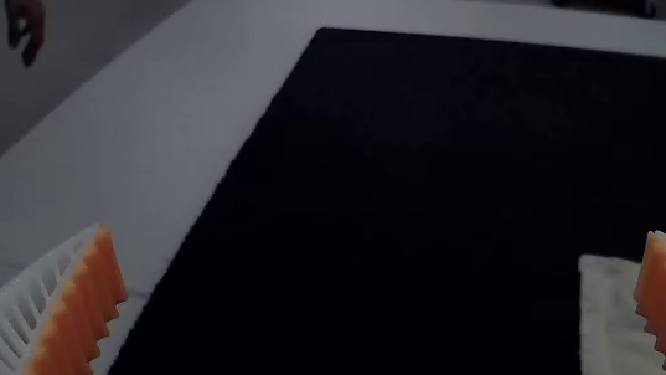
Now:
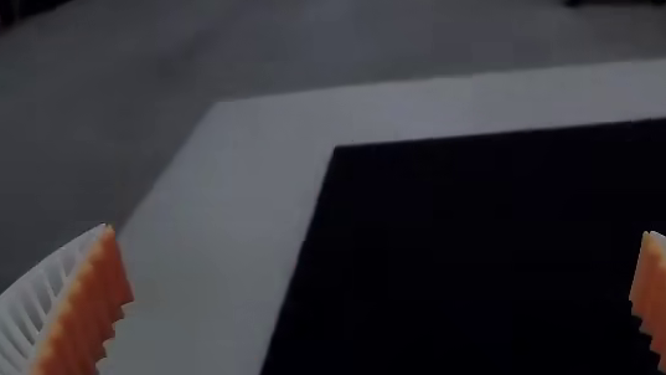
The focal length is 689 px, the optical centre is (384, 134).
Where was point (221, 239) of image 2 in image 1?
[195, 80]
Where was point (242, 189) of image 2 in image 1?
[222, 47]
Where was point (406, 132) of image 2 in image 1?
[390, 25]
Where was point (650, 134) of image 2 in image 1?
[628, 62]
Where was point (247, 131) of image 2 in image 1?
[235, 7]
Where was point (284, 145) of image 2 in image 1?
[269, 21]
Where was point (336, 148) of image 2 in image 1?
[320, 29]
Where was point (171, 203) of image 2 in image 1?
[151, 51]
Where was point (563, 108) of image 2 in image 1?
[546, 31]
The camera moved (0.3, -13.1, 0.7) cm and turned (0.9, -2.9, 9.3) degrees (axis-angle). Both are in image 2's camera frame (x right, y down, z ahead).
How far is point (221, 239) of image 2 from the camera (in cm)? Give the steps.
Same point in image 1: (195, 80)
Lens distortion: too large to triangulate
Depth ≈ 72.6 cm
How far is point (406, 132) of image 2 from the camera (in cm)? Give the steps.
Same point in image 1: (390, 25)
Lens distortion: small
Without the rotation = (390, 25) rotated by (-0.9, 2.9, -9.3) degrees = (408, 34)
Parallax in y = 34 − 132 = -98 px
Pixels from centre = 34 − 134 = -100 px
Depth = (focal length × move down − pixels from centre × move ahead) ÷ parallax = (689 × (-13.1) − (-100) × 0.7) ÷ (-98) = (-9025.9 − (-70)) ÷ (-98) = -8955.9 ÷ (-98) = 91.4 cm
